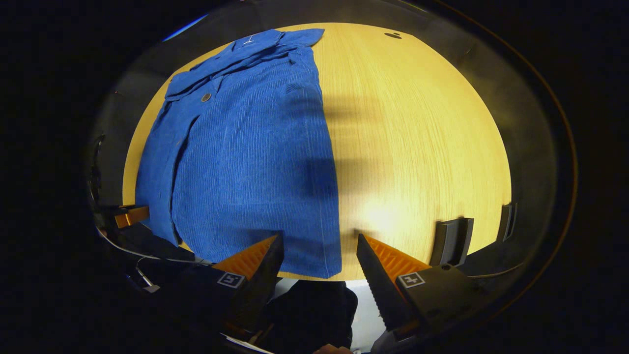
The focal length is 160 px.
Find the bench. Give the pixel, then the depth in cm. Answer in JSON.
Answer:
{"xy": [417, 137], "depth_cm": 14.8}

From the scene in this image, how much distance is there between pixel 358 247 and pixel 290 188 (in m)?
0.091

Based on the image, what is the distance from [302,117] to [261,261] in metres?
0.157

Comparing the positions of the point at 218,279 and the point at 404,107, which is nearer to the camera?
the point at 218,279

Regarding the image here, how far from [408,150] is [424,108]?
86 mm

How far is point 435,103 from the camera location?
15.3 cm

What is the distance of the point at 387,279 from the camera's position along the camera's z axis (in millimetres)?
72

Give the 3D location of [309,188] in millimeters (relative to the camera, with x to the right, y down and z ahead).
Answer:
(-7, 7, 143)

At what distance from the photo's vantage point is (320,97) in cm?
16.0

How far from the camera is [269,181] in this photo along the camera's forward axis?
0.488 ft

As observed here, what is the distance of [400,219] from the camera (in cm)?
13.9

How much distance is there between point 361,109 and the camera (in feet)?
0.526

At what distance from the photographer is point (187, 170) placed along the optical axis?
146mm

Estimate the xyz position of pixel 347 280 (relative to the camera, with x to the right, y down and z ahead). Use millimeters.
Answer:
(33, 121, 136)

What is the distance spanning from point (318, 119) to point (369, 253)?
0.490 ft

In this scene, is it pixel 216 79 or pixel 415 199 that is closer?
pixel 415 199

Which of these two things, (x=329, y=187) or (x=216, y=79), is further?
(x=216, y=79)

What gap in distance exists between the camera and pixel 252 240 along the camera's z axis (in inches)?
5.50
